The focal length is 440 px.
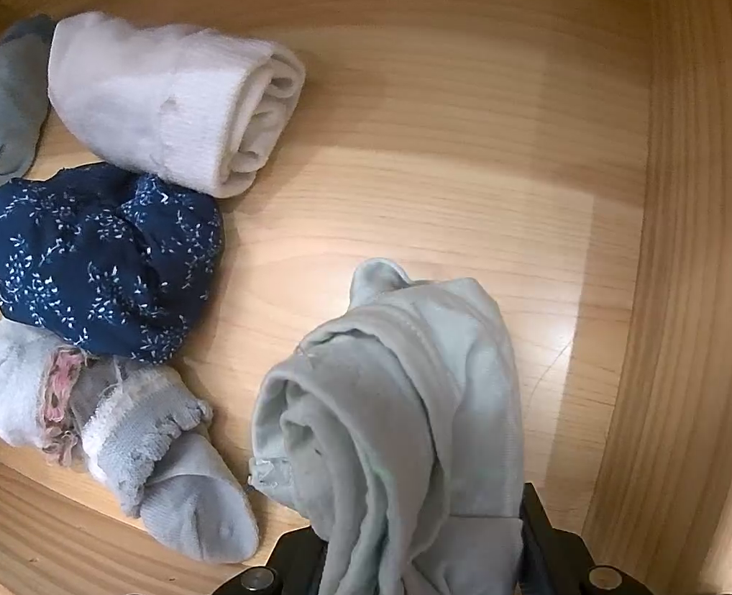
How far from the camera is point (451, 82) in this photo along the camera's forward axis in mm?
167

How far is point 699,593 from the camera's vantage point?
2.29 inches

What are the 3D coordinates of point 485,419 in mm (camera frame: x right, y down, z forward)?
(25, 25, 86)

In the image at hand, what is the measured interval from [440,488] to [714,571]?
2.53 inches

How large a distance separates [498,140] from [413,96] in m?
0.039

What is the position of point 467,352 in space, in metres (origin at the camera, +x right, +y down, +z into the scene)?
(0.021, 0.011, 0.089)

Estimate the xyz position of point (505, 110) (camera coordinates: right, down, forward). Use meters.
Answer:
(0.053, -0.078, 0.163)

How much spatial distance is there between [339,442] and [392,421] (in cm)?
1.0

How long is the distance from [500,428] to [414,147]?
0.120 meters

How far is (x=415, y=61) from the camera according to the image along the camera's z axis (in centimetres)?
16.9

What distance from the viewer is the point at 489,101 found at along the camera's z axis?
0.164m

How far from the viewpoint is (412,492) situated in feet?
0.242

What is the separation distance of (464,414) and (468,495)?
0.018 metres

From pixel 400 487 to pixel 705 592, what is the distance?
7.2cm

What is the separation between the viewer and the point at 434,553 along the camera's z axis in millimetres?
79

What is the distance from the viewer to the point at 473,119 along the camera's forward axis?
0.541 feet

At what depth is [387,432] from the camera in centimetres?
7.5

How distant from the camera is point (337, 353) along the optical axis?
0.083 metres
